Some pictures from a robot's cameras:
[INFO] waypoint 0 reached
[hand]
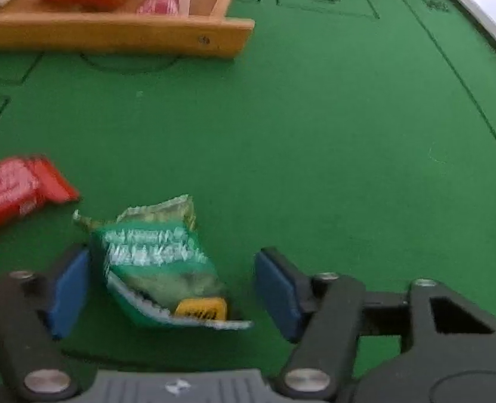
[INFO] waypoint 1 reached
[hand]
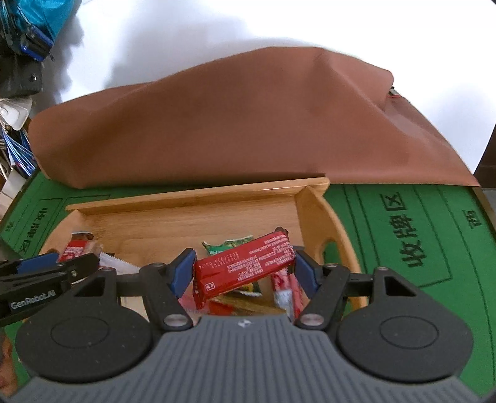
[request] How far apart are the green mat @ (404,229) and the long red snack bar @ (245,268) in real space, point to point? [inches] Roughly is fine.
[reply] 8in
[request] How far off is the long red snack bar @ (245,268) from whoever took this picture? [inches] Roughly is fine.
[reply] 5in
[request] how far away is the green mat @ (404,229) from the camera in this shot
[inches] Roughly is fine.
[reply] 9in
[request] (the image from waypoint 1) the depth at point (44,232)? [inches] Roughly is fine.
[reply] 12in
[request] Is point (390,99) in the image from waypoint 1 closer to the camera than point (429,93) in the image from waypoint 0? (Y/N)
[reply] N
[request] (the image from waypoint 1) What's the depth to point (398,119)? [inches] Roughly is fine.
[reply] 13in
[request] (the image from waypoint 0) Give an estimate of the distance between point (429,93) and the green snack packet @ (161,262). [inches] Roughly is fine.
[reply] 10in
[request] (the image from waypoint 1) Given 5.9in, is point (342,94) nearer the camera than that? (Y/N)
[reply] N
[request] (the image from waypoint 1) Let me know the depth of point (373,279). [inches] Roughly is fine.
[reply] 3in
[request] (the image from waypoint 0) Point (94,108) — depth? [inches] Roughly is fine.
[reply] 9in
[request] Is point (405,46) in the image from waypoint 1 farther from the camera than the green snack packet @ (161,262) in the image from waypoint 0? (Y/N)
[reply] Y
